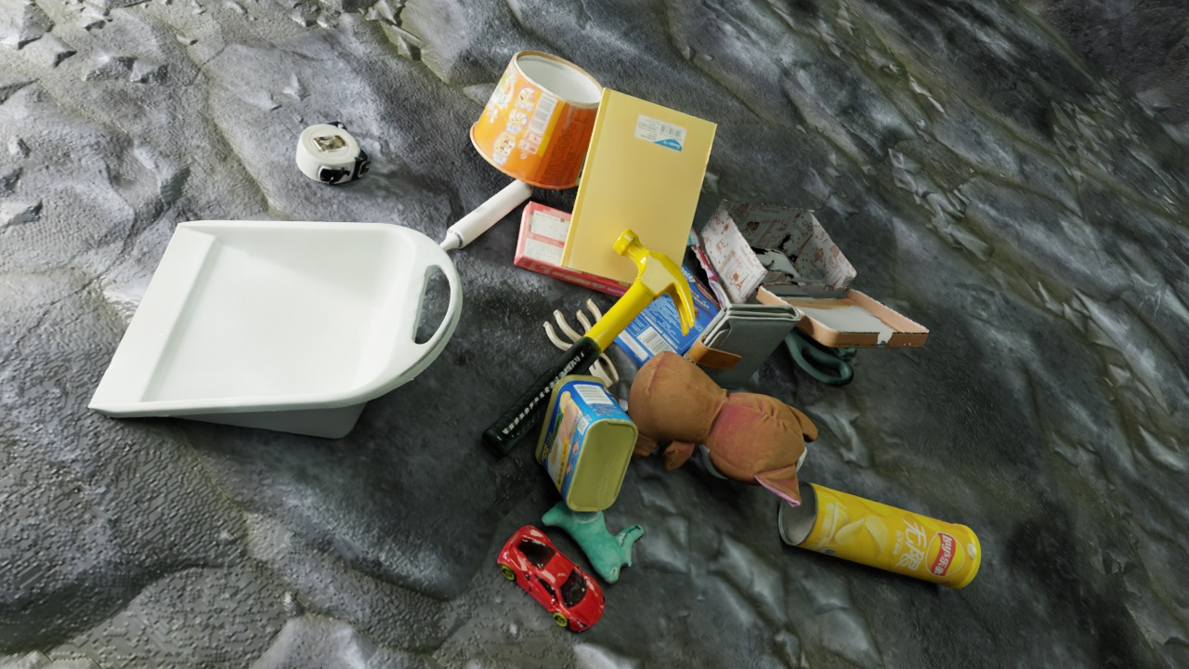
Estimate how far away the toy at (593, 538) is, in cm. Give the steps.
Opposite edges: (558, 501), (629, 566)
Physical span ≈ 9.0 cm
Apparent span = √((629 - 558)² + (566 - 501)²) = 96 px
Focal length ≈ 850 px
Distance = focal length × physical span / apparent span = 850 × 9.0 / 96 = 79.7 cm
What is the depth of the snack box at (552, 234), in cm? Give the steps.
Opposite edges: (515, 249), (628, 285)
Physical span ≈ 13.9 cm
Apparent span = √((628 - 515)² + (285 - 249)²) = 119 px
Distance = focal length × physical span / apparent span = 850 × 13.9 / 119 = 99.3 cm
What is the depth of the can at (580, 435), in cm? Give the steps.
Opposite edges: (605, 387), (566, 505)
Physical span ≈ 11.5 cm
Apparent span = √((605 - 566)² + (505 - 387)²) = 124 px
Distance = focal length × physical span / apparent span = 850 × 11.5 / 124 = 78.8 cm
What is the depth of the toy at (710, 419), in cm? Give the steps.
Opposite edges: (629, 394), (799, 463)
Physical span ≈ 18.9 cm
Apparent span = √((799 - 629)² + (463 - 394)²) = 183 px
Distance = focal length × physical span / apparent span = 850 × 18.9 / 183 = 87.8 cm
